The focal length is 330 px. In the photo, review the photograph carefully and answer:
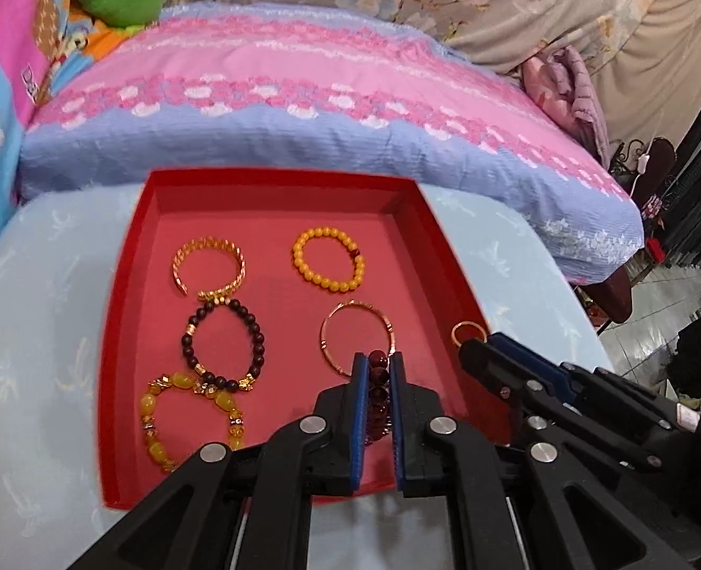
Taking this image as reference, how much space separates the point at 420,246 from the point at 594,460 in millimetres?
230

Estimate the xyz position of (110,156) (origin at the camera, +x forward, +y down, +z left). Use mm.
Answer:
(272, -139, 273)

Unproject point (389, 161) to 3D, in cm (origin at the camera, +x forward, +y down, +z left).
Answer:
(37.6, -15.1, -4.6)

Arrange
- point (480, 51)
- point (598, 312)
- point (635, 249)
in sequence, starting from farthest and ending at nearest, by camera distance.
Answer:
point (598, 312)
point (480, 51)
point (635, 249)

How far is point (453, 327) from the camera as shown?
24.1cm

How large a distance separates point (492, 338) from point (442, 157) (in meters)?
0.306

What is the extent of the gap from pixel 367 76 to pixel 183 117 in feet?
1.138

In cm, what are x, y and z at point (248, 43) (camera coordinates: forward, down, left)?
(48.1, -46.1, 21.0)

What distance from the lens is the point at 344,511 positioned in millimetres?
163

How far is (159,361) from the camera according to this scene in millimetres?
188

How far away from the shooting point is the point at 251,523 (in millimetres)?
49

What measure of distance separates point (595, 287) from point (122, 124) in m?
1.276

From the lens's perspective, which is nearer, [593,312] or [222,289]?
[222,289]

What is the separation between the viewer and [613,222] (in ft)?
1.776

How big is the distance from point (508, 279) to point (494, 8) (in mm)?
1075

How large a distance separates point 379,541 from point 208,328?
180 mm

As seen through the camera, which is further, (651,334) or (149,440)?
(651,334)

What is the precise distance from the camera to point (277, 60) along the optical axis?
1.479 feet

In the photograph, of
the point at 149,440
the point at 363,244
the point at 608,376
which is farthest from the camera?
the point at 363,244

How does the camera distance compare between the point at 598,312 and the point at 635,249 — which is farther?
the point at 598,312

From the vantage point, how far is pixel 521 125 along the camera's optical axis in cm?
61.7

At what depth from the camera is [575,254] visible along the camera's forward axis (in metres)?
0.520

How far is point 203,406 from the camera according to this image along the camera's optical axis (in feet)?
0.590
